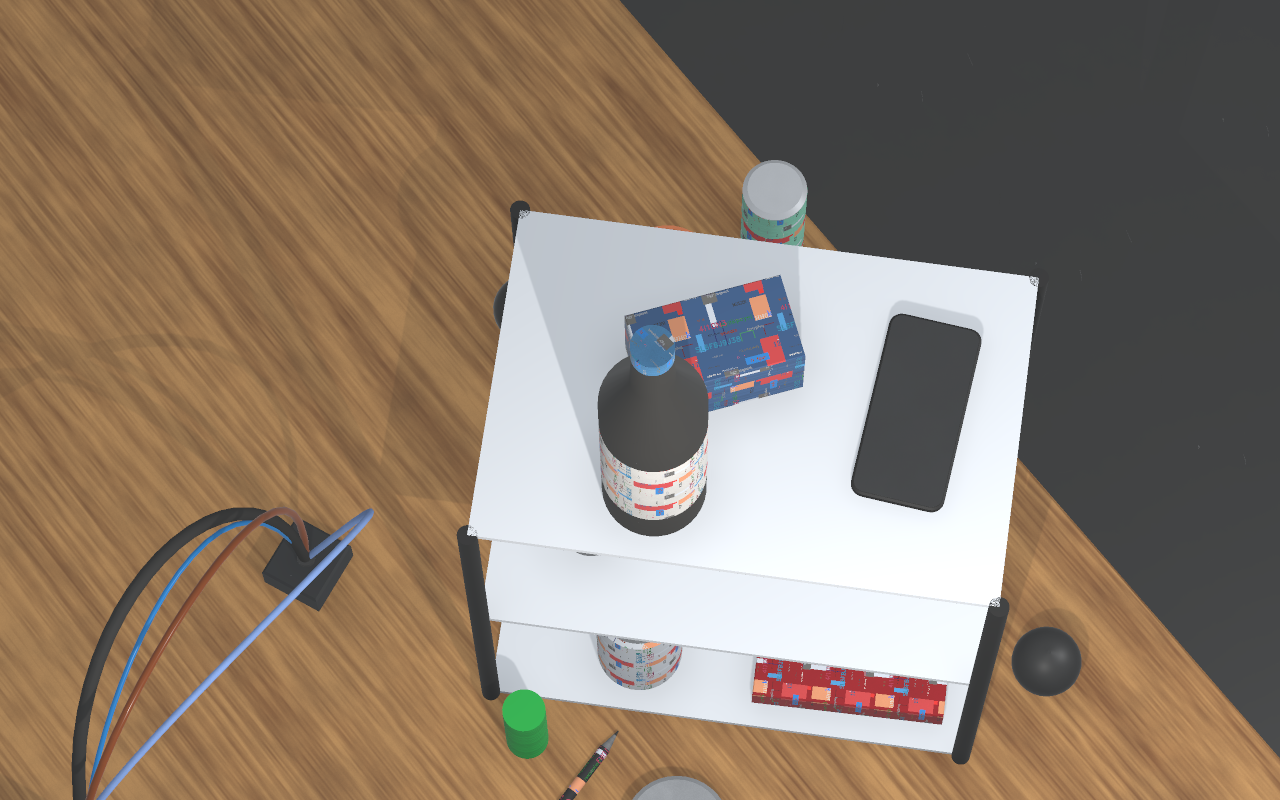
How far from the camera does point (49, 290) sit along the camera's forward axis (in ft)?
11.824

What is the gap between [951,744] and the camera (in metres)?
3.465

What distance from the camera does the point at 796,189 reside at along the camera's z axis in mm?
3485

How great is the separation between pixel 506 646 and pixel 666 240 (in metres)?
0.487

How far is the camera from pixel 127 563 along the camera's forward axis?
3.525m

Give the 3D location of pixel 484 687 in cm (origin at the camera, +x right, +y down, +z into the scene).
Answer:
(-12.6, 23.3, 345.1)

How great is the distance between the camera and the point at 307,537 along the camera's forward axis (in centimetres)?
345.7

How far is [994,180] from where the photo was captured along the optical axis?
4.569 m

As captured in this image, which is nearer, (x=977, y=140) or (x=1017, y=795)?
(x=1017, y=795)

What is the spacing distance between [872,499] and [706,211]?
597 millimetres

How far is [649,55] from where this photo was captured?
3670mm

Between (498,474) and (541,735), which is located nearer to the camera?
(498,474)

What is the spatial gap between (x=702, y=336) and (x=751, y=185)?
0.454m

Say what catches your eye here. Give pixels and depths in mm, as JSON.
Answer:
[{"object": "cylinder", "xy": [525, 723], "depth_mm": 3387}, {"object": "bottle", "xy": [653, 437], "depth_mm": 2887}]

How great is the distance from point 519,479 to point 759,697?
450 millimetres

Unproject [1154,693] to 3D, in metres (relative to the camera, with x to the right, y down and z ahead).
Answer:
(0.420, 0.240, 3.483)

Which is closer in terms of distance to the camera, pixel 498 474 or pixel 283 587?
pixel 498 474

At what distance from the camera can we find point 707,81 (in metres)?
4.609
